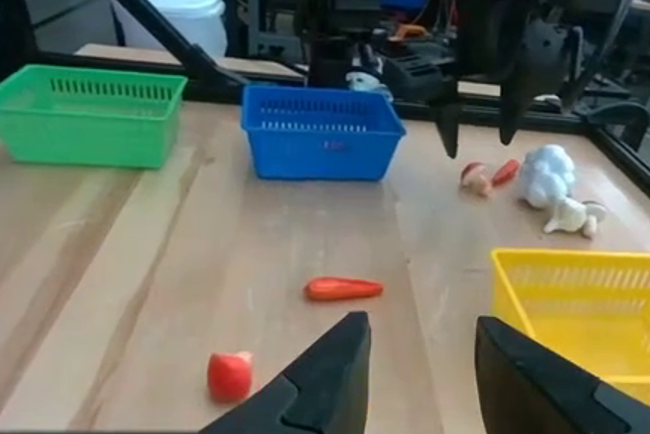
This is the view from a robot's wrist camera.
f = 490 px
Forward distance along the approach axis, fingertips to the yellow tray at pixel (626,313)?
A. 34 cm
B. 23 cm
B. 23 cm
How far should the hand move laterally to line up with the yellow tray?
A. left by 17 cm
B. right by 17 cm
B. right by 17 cm
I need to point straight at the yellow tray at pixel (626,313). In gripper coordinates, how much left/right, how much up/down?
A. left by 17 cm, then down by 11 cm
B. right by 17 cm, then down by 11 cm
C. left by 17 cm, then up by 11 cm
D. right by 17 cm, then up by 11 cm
B. right by 17 cm, then down by 11 cm
